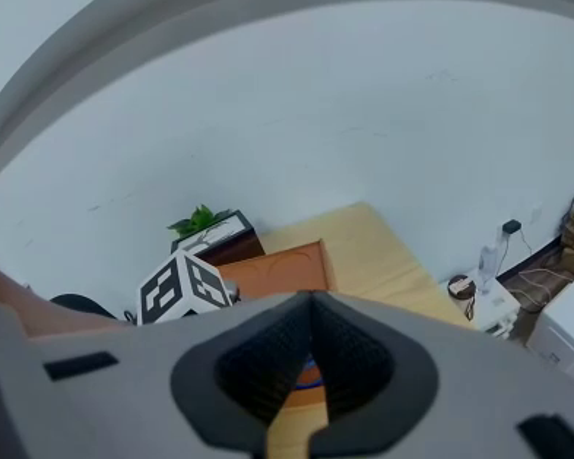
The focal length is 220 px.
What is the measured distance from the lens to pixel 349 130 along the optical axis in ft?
1.841

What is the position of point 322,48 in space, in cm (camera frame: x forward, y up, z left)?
(45.3, 47.3, -8.5)

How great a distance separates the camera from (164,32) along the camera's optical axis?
0.428 metres

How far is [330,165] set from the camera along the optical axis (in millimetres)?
613

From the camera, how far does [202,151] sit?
23.46 inches

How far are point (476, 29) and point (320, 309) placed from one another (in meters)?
0.932

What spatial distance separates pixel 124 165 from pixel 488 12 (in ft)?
4.432

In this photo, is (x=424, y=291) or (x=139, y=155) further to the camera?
(x=139, y=155)

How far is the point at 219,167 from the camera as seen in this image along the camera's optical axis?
61.9cm

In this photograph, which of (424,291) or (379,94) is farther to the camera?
(379,94)

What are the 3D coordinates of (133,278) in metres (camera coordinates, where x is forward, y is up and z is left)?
(0.842, -0.222, 0.632)

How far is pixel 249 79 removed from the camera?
1.635 feet

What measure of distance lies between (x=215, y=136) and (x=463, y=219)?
0.936 m

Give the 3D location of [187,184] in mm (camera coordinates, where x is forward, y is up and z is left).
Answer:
(646, 128, 308)

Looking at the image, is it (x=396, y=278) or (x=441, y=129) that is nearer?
(x=396, y=278)

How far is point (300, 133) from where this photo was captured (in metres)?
0.569

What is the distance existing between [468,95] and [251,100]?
0.696m

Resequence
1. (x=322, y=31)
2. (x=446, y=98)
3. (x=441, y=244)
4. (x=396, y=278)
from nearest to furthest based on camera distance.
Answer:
(x=396, y=278) < (x=322, y=31) < (x=446, y=98) < (x=441, y=244)

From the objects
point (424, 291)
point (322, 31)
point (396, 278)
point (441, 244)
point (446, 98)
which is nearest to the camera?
point (424, 291)

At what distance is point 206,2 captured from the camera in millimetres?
388

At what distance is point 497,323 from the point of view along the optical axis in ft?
1.988

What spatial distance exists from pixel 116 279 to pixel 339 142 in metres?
1.048

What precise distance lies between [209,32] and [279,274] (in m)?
0.630
